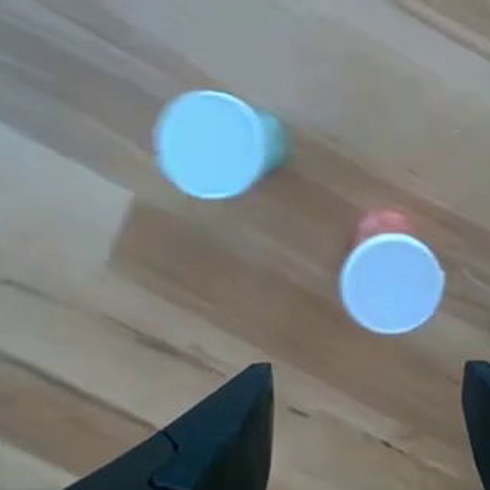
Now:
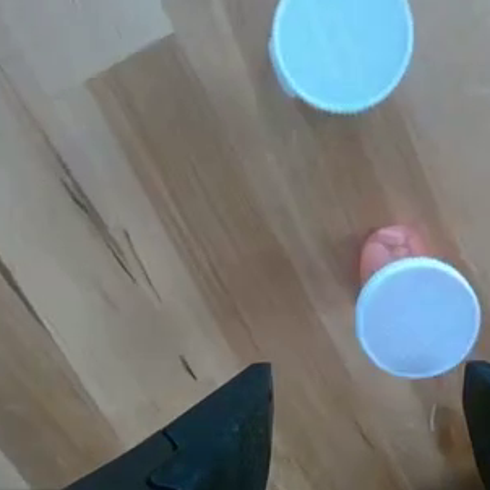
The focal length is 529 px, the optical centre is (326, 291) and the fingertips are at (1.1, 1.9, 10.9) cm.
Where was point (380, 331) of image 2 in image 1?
[373, 307]
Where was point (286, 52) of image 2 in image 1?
[187, 180]
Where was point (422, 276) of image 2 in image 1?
[379, 253]
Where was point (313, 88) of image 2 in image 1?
[219, 187]
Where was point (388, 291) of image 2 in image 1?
[359, 274]
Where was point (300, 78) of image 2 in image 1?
[207, 187]
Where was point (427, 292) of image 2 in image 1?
[387, 261]
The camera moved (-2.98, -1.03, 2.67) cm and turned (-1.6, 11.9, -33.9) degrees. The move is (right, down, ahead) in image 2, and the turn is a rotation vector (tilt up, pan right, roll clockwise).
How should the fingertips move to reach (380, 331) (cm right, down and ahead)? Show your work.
In image 1: (373, 307)
Lens distortion: small
Corrected for the turn = (373, 307) rotated by (1.6, -11.9, 33.9) degrees = (256, 285)
Shift in x = 256 - 380 = -124 px
Pixels from centre = 256 - 326 = -70 px
Depth = (focal length * move right - pixels from centre * move ahead) / shift = (529 * (-2.98) - (-70) * 2.67) / (-124) = (-1576.42 - (-186.9)) / (-124) = -1389.52 / (-124) = 11.2 cm
Right of the camera = (x - centre x) * depth / focal length = (380 - 326) * 11.2 / 529 = 1.1 cm
Down from the camera = (y - centre y) * depth / focal length = (331 - 291) * 11.2 / 529 = 0.8 cm
Offset = (right, down, depth) - fingertips = (1.1, 0.8, 11.2) - (1.1, 1.9, 10.9) = (0.0, -1.1, 0.3) cm
Between the fingers? maybe
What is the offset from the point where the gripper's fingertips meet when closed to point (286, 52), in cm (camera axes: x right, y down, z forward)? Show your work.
In image 1: (187, 180)
Lens distortion: small
Corrected for the turn = (187, 180) rotated by (1.6, -11.9, 33.9) degrees = (166, 62)
Shift in x = 166 - 286 = -120 px
Pixels from centre = 166 - 326 = -160 px
Depth = (focal length * move right - pixels from centre * move ahead) / shift = (529 * (-2.98) - (-160) * 2.67) / (-120) = (-1576.42 - (-427.2)) / (-120) = -1149.22 / (-120) = 9.6 cm
Right of the camera = (x - centre x) * depth / focal length = (286 - 326) * 9.6 / 529 = -0.7 cm
Down from the camera = (y - centre y) * depth / focal length = (52 - 291) * 9.6 / 529 = -4.3 cm
Offset = (right, down, depth) - fingertips = (-0.7, -4.3, 9.6) - (1.1, 1.9, 10.9) = (-1.8, -6.2, -1.3) cm
Between the fingers? no
